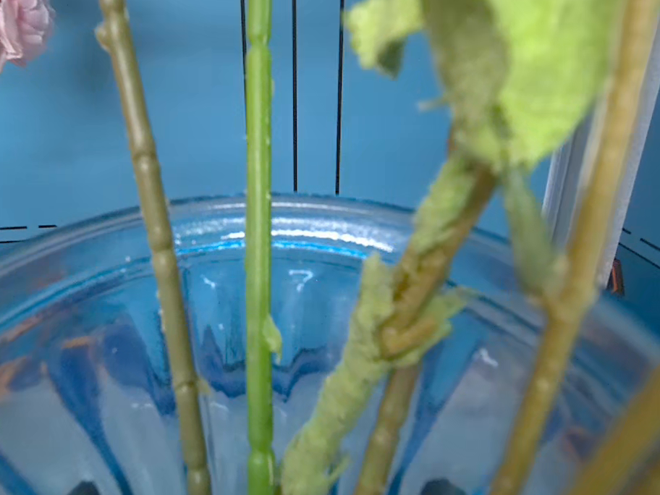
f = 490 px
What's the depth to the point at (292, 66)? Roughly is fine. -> 38 cm.
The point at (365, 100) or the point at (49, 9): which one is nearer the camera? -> The point at (49, 9).
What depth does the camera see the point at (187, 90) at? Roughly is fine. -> 37 cm.
